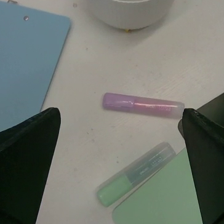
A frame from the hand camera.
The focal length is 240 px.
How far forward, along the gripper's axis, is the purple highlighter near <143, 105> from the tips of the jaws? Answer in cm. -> 11.8 centimeters.
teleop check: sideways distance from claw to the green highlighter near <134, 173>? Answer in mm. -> Right: 12 millimeters.
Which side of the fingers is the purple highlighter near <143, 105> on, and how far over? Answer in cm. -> Right: 2.6 centimeters.
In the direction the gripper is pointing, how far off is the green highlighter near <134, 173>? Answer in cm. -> 3.4 centimeters.
